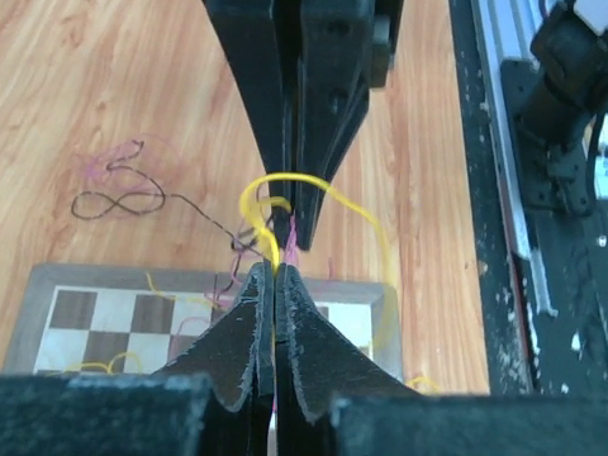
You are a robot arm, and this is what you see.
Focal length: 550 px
the spot at column 84, row 347 vs the spot at column 190, row 101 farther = The spot at column 190, row 101
the spot at column 51, row 323 vs the spot at column 390, row 93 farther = The spot at column 390, row 93
the spot at column 65, row 272 vs the spot at column 589, row 199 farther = The spot at column 589, row 199
the spot at column 602, row 114 z distance from camera = 49.8 cm
the spot at column 190, row 101–the spot at column 65, row 272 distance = 22.3 cm
the spot at column 602, row 114 / the spot at column 84, row 347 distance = 47.8 cm
the spot at column 390, row 93 → the spot at column 51, row 323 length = 40.1 cm
